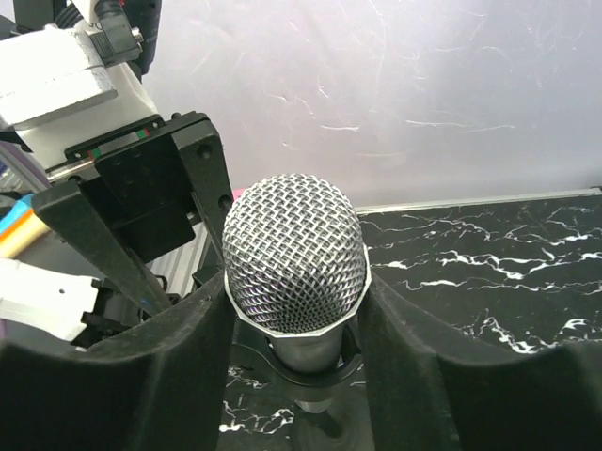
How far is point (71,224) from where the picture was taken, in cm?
~17.1cm

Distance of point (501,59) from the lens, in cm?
~48.1cm

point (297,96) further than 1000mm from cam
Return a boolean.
false

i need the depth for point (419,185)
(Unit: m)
~0.658m

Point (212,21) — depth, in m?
~0.471m

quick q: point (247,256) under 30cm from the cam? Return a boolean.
true

